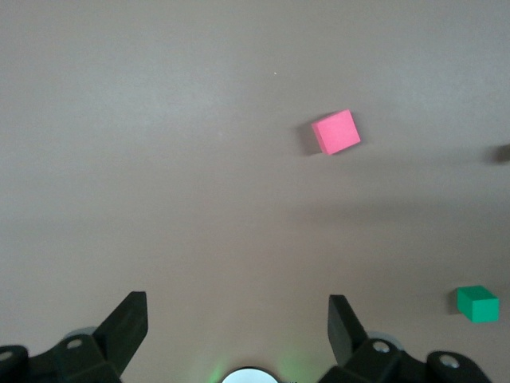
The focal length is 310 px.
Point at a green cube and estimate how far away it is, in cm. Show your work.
Pixel: (477, 303)
Edges: (477, 286), (477, 322)
Apparent size = 322 - 286 = 36 px
Physical size ~ 7.3 cm
Distance = focal length * physical size / apparent size = 310 * 7.3 / 36 = 62.9 cm
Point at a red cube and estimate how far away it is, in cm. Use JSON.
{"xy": [335, 132], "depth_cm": 52.3}
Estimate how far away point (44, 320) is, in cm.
69.3
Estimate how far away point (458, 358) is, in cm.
9.5
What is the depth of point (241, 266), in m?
0.65
